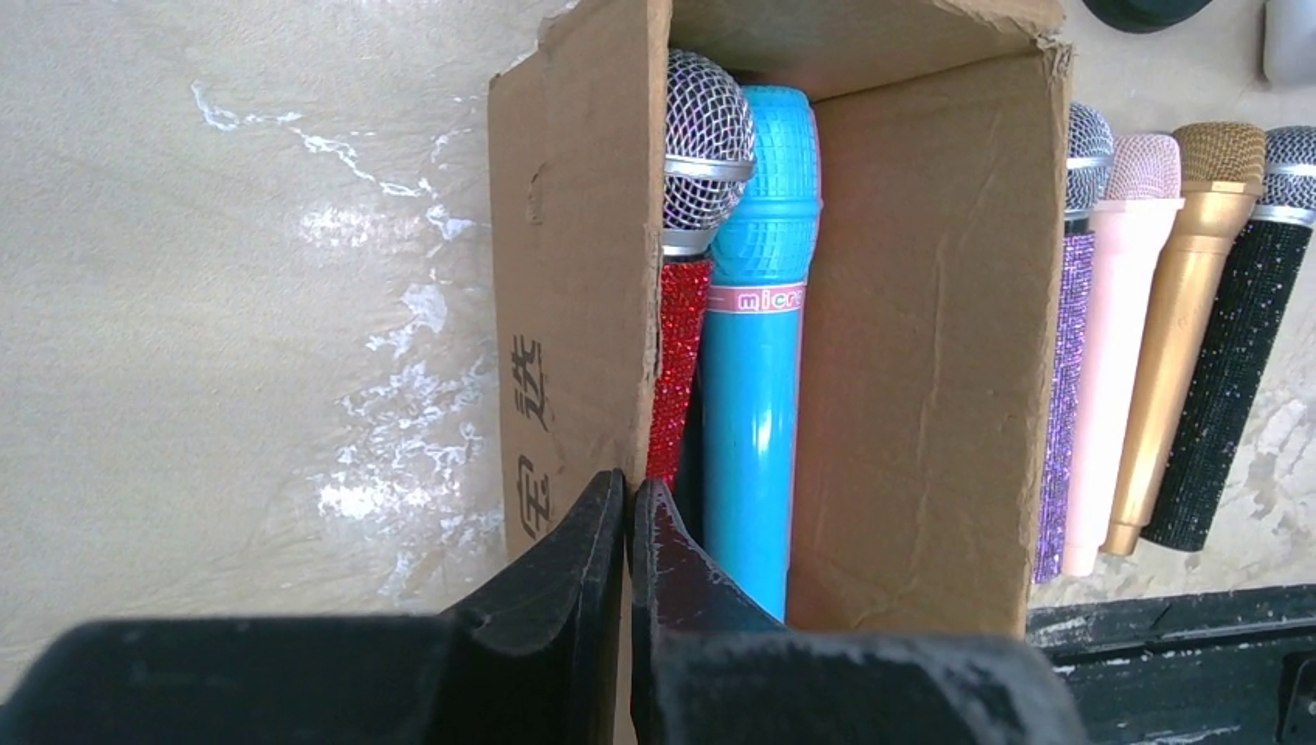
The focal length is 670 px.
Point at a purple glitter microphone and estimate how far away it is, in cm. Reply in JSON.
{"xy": [1090, 131], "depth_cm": 29.2}
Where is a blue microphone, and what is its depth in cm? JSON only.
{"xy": [765, 239], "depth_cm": 21.7}
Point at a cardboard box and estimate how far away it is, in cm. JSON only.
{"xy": [935, 76], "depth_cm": 21.4}
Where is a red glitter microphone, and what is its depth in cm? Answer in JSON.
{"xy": [709, 120], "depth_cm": 18.1}
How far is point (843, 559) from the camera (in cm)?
27.0
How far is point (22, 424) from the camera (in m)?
0.242
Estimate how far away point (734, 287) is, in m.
0.222
